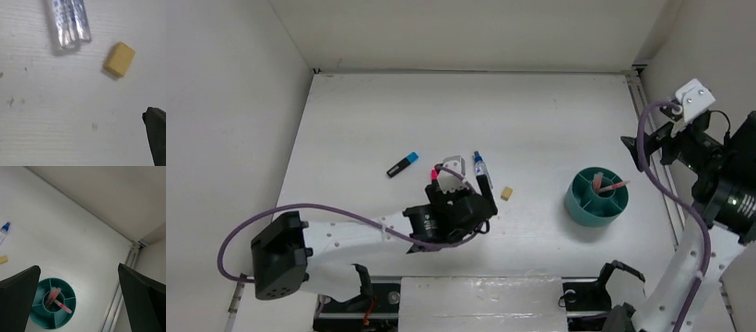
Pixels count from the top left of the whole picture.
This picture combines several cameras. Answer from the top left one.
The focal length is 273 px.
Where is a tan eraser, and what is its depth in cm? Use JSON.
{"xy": [119, 59], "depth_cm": 29.0}
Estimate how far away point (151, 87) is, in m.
0.31
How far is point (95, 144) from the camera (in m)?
0.28
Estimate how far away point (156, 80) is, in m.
0.32
